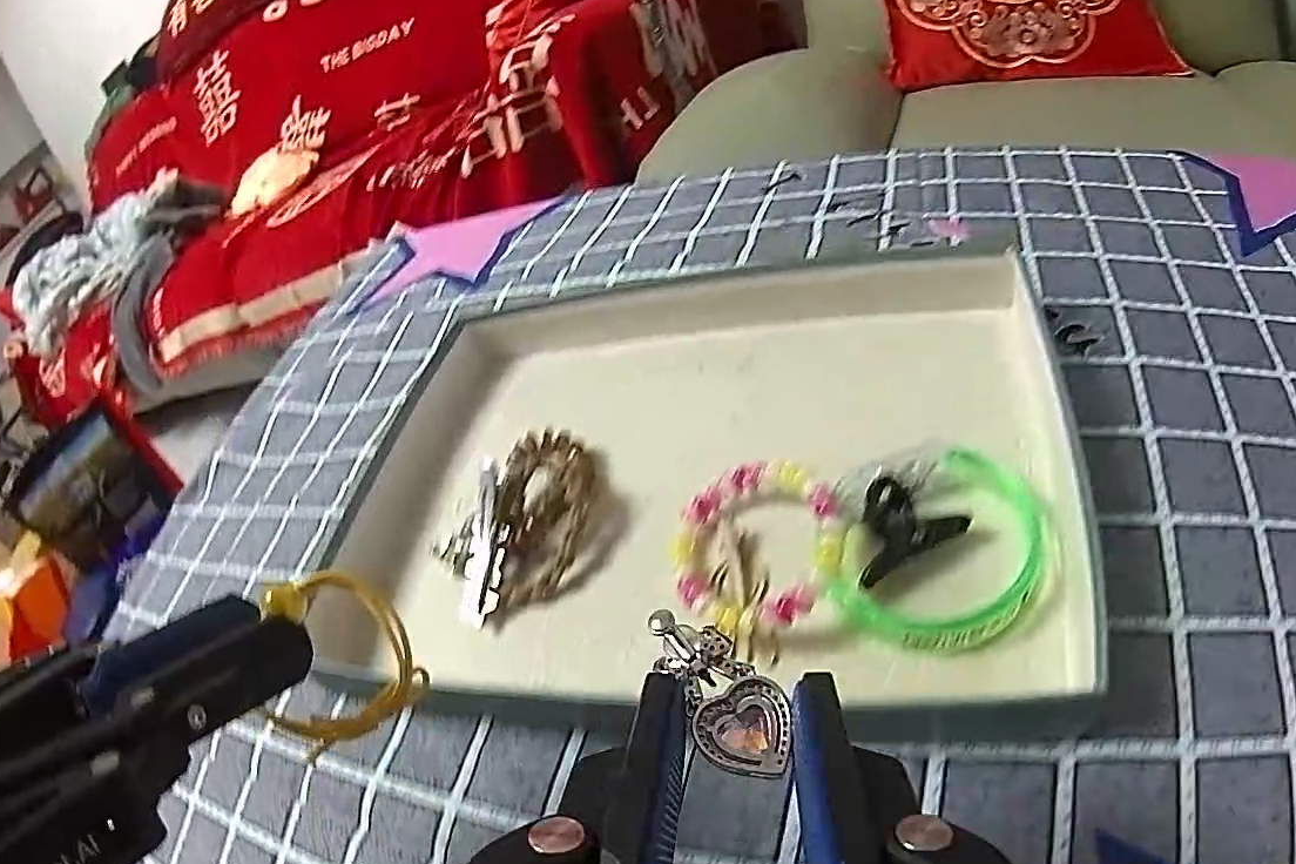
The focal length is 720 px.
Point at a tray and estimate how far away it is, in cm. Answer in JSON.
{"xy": [834, 370], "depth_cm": 31.0}
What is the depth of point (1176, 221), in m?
0.330
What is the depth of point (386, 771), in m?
0.240
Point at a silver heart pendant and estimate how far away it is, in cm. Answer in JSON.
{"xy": [742, 730], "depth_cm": 11.9}
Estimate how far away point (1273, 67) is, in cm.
63.4
